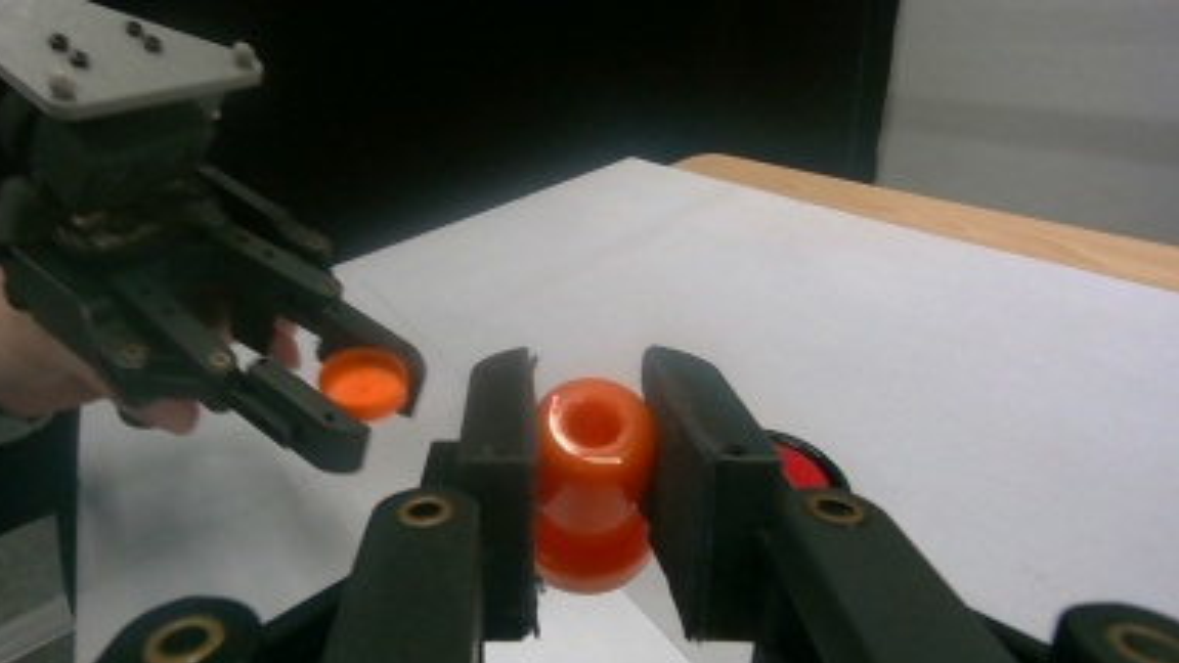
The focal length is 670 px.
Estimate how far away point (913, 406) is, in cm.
29.1
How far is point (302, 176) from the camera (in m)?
0.737
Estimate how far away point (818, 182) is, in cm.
56.2
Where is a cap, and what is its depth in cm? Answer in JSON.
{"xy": [360, 379], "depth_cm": 20.2}
